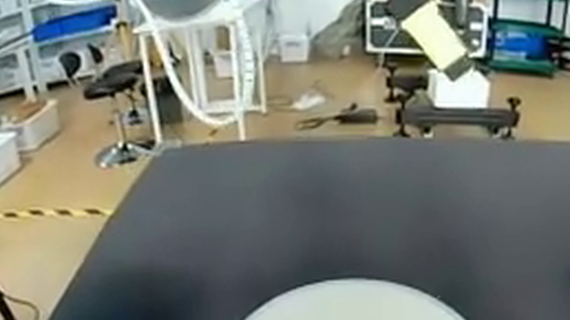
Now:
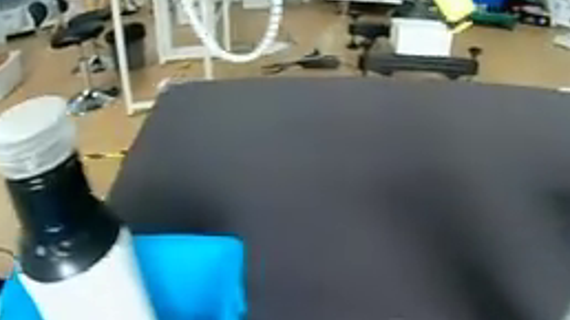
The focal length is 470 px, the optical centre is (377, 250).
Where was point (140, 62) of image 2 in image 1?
[178, 116]
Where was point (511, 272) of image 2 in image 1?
out of view
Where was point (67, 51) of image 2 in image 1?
[101, 102]
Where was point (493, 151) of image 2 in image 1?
[518, 221]
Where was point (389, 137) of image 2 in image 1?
[395, 209]
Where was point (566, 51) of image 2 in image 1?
out of view
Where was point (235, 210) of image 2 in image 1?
[203, 300]
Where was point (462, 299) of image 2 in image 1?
out of view
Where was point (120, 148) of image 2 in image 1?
hidden
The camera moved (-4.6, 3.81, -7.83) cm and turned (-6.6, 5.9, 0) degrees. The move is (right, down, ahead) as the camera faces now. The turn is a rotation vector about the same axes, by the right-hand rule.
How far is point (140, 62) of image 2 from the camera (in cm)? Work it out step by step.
Same point in image 1: (178, 116)
Lens distortion: too large to triangulate
Depth ≈ 236.8 cm
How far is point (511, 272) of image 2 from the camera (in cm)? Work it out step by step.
Same point in image 1: out of view, so can't triangulate
Depth ≈ 40.6 cm
